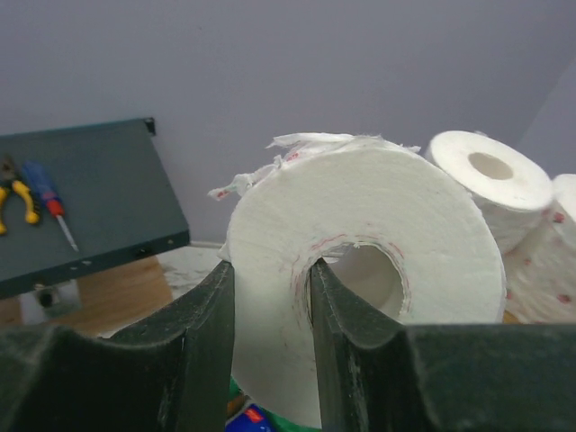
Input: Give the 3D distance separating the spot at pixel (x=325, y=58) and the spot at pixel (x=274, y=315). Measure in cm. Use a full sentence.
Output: distance from the spot at pixel (x=325, y=58) to the spot at pixel (x=274, y=315) is roughly 57.2 centimetres
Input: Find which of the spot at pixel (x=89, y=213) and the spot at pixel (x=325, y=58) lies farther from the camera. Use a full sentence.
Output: Ranking the spot at pixel (x=89, y=213) and the spot at pixel (x=325, y=58) by depth, the farther comes out as the spot at pixel (x=325, y=58).
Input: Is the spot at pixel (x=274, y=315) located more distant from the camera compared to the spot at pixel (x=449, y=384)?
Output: yes
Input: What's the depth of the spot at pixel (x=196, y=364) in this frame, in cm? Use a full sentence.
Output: Measured from the camera, the spot at pixel (x=196, y=364) is 6.5 centimetres away.
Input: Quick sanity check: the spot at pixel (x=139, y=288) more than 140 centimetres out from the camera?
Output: no
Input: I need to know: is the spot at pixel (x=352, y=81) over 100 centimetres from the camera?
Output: no
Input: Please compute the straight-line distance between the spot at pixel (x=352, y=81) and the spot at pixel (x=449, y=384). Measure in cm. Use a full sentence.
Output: Measured point to point, the spot at pixel (x=352, y=81) and the spot at pixel (x=449, y=384) are 66.7 centimetres apart.
